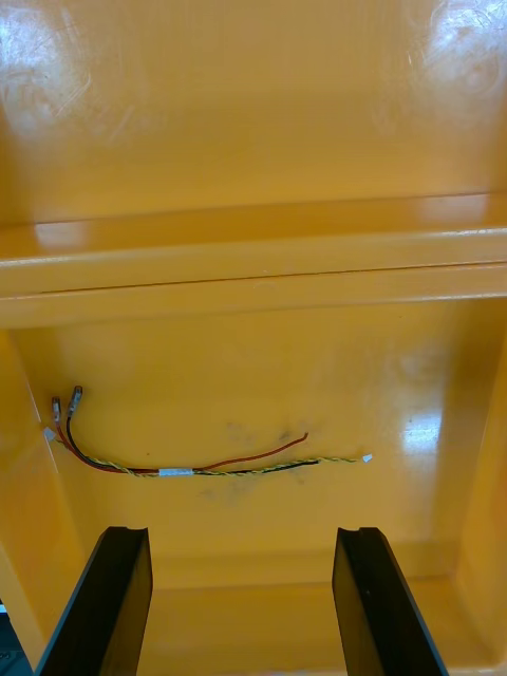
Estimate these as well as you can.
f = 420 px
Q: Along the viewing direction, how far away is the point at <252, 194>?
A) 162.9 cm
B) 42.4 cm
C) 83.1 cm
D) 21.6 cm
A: D
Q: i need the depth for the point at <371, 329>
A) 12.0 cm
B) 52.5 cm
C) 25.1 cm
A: C
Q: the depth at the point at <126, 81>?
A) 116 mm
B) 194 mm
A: B
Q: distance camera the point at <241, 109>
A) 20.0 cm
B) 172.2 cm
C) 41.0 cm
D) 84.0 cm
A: A
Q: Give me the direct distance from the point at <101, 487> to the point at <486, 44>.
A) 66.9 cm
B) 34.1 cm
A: B
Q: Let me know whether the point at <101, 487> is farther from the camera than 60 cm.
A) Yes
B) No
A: B
